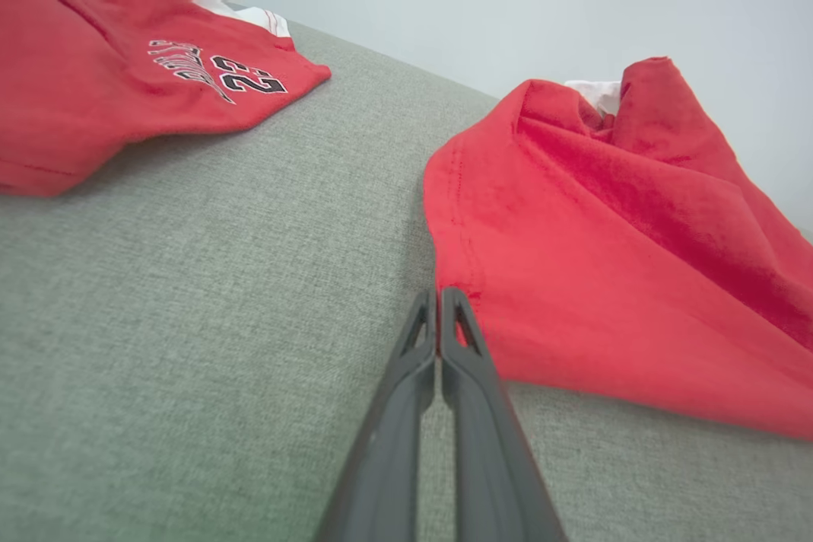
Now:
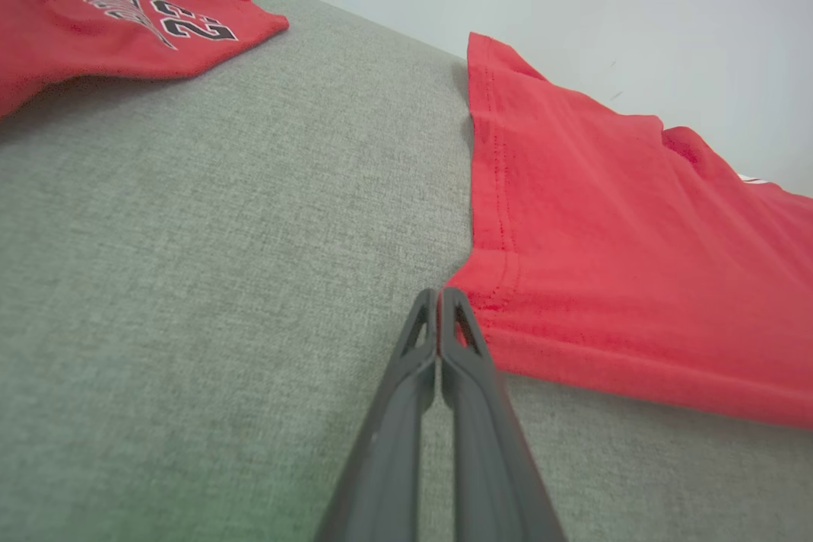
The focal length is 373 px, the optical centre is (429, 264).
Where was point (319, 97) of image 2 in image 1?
[360, 144]
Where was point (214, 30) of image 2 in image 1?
[266, 83]
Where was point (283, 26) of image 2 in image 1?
[326, 75]
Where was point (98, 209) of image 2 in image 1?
[172, 255]
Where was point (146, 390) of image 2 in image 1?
[216, 422]
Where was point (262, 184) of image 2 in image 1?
[313, 230]
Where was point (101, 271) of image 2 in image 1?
[176, 312]
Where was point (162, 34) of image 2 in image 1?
[222, 90]
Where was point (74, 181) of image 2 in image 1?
[151, 229]
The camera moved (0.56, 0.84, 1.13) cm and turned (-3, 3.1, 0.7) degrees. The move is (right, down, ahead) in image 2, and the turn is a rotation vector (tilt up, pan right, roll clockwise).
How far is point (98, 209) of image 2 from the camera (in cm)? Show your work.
In image 1: (172, 255)
Lens distortion: too large to triangulate
Depth by eye ≈ 11.0 cm
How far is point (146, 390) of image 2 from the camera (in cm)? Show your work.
In image 1: (216, 422)
Lens distortion: small
Without the rotation = (216, 422) rotated by (3, -3.1, -0.7) degrees = (195, 407)
Parallax in x = 195 - 146 = 49 px
Pixels from centre = 195 - 429 = -234 px
Depth = (focal length · move right - pixels from centre · move ahead) / parallax = (373 · 0.56 - (-234) · 1.13) / 49 = (208.88 - (-264.42)) / 49 = 473.3 / 49 = 9.7 cm
